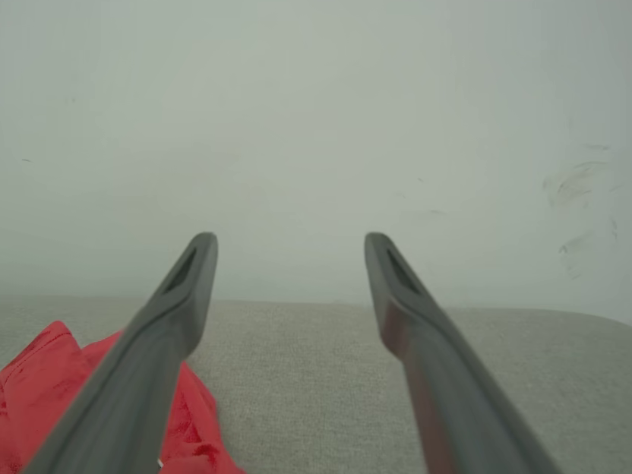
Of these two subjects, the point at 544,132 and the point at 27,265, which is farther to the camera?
the point at 27,265

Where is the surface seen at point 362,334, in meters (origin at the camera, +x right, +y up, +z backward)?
(0.048, -0.100, -0.391)

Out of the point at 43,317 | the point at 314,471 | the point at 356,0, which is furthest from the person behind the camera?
the point at 356,0

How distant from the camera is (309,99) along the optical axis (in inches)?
20.38

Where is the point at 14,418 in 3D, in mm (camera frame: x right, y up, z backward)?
(-213, -130, -244)

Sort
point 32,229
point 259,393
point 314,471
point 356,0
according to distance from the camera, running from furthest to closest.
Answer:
point 32,229 > point 356,0 > point 259,393 > point 314,471

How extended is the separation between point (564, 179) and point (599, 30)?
194 mm

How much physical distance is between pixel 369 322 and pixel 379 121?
28.1 centimetres

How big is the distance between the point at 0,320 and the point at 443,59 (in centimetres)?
64.3

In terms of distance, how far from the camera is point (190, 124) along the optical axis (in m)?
0.535

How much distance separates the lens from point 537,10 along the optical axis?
1.536 ft

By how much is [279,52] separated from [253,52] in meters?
0.037

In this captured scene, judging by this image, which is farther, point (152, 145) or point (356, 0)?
point (152, 145)

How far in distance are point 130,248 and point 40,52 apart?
12.97 inches

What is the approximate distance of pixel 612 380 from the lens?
33.8 centimetres

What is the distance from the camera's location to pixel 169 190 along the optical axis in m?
0.570

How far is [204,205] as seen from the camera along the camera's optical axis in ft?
1.891

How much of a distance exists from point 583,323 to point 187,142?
22.04 inches

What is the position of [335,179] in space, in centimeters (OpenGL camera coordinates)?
(2.9, 8.6, -55.5)

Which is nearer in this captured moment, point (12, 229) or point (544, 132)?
point (544, 132)

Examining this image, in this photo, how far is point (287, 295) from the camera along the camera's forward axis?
0.623m

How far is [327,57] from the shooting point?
0.498 m

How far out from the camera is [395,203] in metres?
0.564
